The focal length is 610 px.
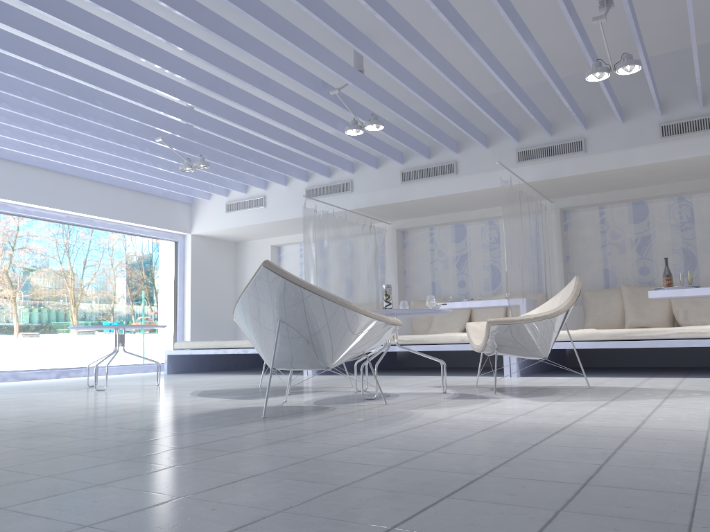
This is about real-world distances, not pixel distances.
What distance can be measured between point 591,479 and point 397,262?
6.98 metres

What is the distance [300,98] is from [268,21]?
1501 mm

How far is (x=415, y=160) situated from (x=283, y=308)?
4.62m

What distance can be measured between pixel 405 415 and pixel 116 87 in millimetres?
3894

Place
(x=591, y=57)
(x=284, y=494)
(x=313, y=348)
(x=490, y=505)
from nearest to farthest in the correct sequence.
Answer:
(x=490, y=505) → (x=284, y=494) → (x=313, y=348) → (x=591, y=57)

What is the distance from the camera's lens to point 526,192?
6.47m

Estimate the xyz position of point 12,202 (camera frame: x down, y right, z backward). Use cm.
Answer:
(-71, -386, -693)

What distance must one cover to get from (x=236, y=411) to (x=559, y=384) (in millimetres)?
2513

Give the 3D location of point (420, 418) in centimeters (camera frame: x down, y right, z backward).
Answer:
(68, 29, -272)

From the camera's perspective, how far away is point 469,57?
6008 millimetres

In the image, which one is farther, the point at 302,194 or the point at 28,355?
the point at 28,355

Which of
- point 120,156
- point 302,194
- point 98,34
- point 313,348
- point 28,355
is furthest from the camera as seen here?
point 28,355

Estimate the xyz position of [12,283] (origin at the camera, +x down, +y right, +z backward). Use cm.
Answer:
(25, -477, -857)

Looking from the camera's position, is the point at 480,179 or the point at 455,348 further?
the point at 480,179

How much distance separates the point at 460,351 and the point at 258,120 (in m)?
3.83

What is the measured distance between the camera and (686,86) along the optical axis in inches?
231

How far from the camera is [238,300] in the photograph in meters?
3.21

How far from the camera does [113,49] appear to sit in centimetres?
567

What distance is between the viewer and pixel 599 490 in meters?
1.38

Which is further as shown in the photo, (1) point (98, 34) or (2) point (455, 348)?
(2) point (455, 348)

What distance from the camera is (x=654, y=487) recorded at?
1.39 metres

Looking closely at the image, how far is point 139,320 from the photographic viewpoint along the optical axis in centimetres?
1036

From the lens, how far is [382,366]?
7.90 meters
